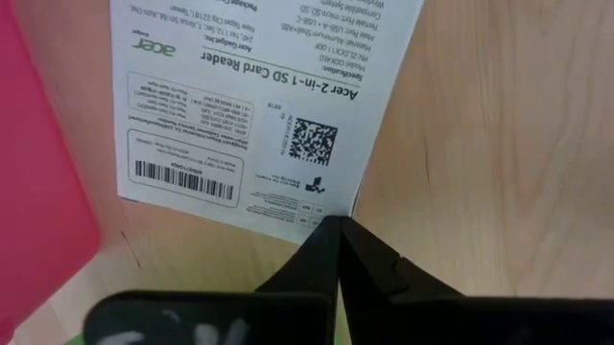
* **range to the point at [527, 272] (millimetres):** 108
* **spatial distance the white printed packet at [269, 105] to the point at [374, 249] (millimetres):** 52
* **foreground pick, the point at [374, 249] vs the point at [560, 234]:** point at [374, 249]
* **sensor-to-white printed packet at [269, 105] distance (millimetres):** 95
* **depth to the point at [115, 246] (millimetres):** 148
